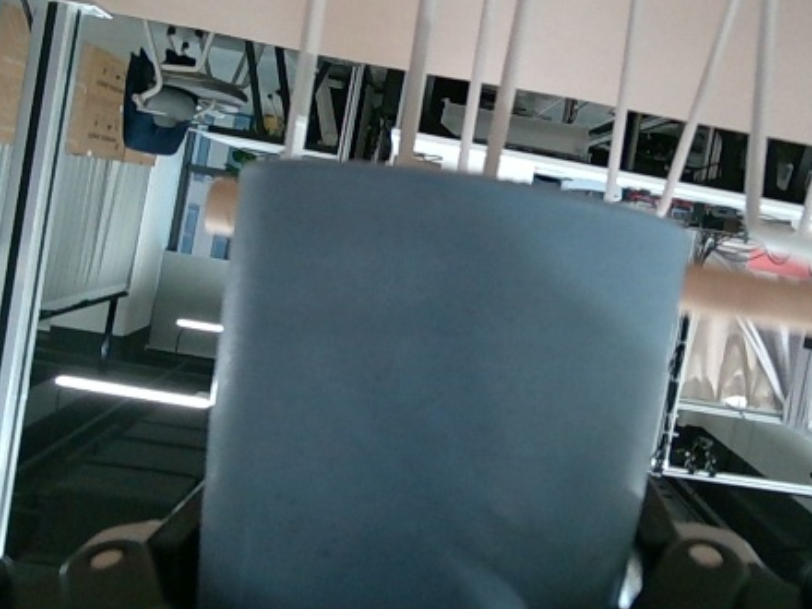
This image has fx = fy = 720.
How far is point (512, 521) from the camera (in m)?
0.10
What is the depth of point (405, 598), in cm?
10.1
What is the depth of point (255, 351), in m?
0.11
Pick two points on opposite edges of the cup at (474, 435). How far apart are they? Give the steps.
Real size ≈ 7.2 cm
Endpoints: (214, 402), (648, 458)
Size in pixels = √((648 − 214)² + (458 − 402)²) = 438 px
